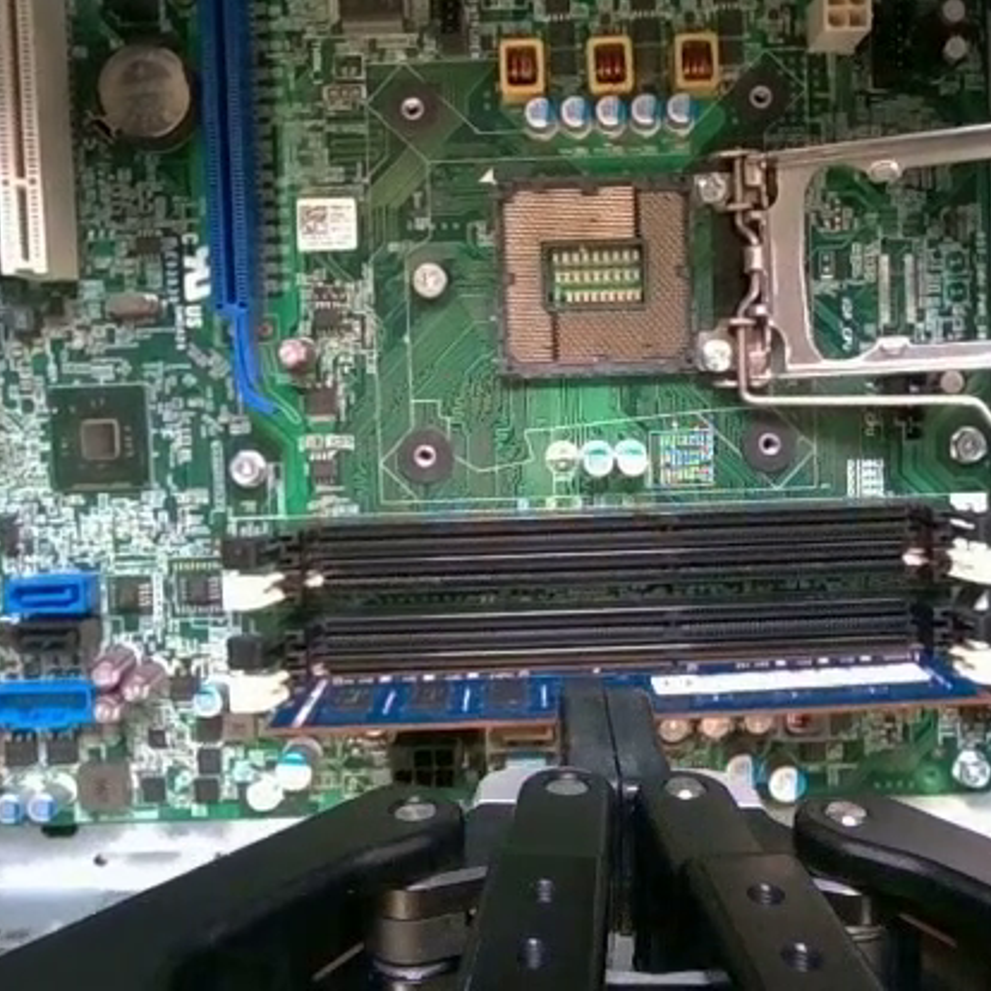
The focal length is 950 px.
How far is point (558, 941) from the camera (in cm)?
8.0
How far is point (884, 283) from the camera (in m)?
0.205
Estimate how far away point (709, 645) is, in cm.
20.3
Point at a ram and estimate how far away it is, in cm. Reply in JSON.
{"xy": [465, 692], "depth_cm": 19.1}
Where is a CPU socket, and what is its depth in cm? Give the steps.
Location: (597, 276)
Endpoints: (591, 185), (600, 374)
Size in pixels = √((600 - 591)² + (374 - 185)²) = 189 px
Actual size ≈ 4.1 cm
Depth = focal length · actual size / size in pixels = 950 · 4.1 / 189 = 20.6 cm
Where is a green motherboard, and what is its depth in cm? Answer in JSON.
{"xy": [393, 391], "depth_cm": 20.7}
